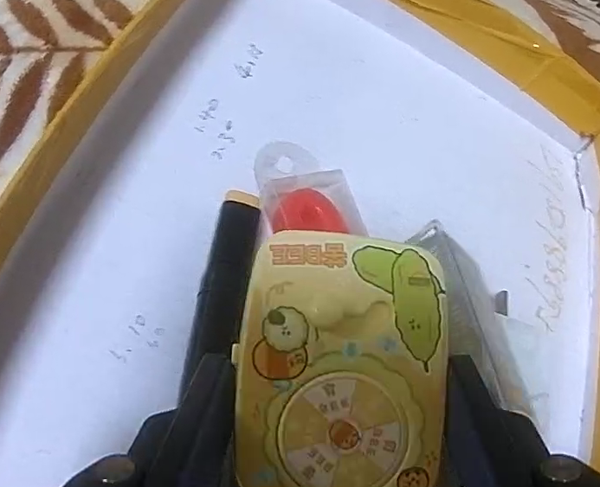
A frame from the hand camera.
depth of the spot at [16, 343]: 13.5 cm
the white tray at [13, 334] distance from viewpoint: 13.6 cm
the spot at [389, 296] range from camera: 11.2 cm
